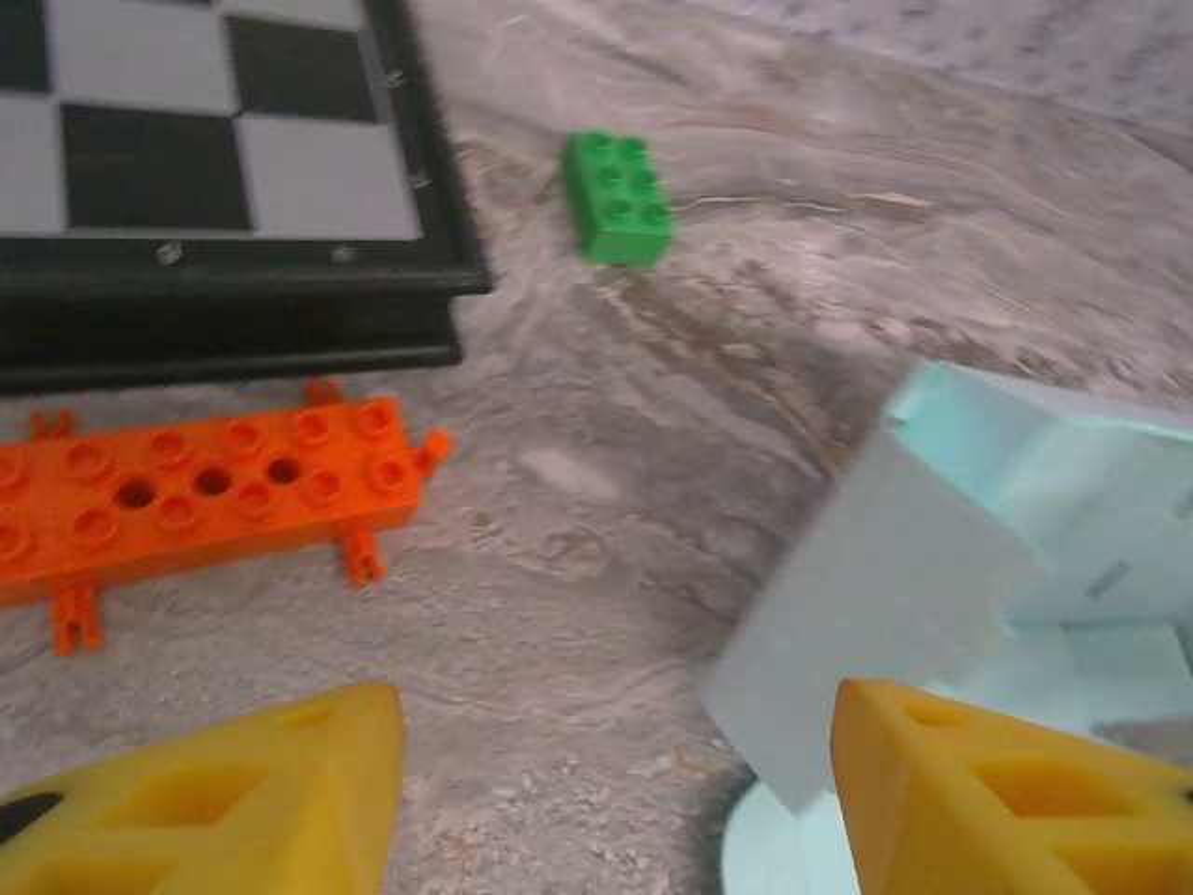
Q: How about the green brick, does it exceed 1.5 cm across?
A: Yep.
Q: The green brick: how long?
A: Around 5.4 cm.
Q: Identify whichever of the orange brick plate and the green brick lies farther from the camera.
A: The green brick.
